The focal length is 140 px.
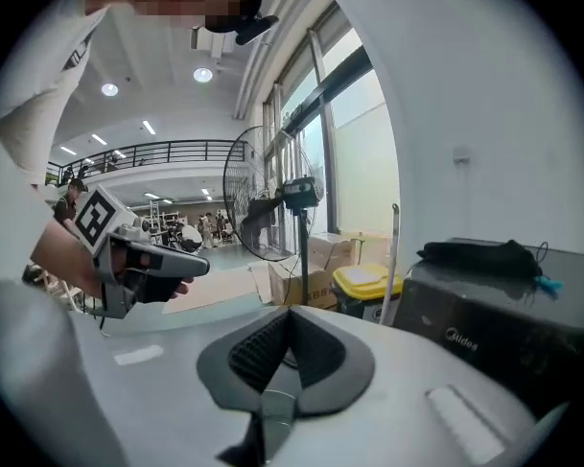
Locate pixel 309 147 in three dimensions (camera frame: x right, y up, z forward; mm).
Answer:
(271, 1341, 2068)

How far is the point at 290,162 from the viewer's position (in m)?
0.784

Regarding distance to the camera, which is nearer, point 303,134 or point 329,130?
point 329,130

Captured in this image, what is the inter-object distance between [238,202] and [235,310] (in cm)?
120.6

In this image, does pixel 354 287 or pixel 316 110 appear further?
pixel 316 110

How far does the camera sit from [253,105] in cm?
351.8

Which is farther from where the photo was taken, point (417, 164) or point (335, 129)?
point (335, 129)

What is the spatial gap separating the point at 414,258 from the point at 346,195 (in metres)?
1.024

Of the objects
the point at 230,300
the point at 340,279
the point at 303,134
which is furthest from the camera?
the point at 303,134

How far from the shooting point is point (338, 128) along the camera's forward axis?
151.1 centimetres

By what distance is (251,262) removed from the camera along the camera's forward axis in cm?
279.5

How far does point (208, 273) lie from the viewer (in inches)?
86.77

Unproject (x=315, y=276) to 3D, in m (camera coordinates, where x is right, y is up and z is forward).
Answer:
(0.189, -0.339, 1.107)

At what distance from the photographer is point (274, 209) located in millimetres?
737

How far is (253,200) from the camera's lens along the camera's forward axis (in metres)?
0.640

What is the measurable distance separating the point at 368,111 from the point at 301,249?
150.8 centimetres

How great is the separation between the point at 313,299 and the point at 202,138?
5.421 m

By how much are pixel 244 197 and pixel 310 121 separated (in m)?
2.149

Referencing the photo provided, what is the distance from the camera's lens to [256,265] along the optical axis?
8.496 ft

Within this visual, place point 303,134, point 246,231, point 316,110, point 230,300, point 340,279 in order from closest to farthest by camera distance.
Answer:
1. point 246,231
2. point 340,279
3. point 230,300
4. point 316,110
5. point 303,134

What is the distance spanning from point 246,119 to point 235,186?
17.682 feet

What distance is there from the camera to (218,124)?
3909mm

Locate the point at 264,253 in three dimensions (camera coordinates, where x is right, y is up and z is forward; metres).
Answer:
(-0.138, -0.100, 0.711)
